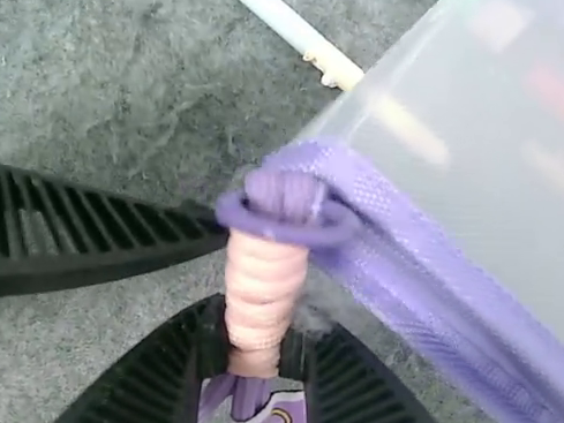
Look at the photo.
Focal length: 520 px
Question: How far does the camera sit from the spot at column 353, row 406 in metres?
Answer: The spot at column 353, row 406 sits about 0.093 metres away.

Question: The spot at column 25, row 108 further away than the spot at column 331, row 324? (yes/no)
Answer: yes

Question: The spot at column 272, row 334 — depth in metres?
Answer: The spot at column 272, row 334 sits about 0.115 metres away.

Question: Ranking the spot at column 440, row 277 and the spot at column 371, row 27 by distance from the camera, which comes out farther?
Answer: Probably the spot at column 371, row 27.

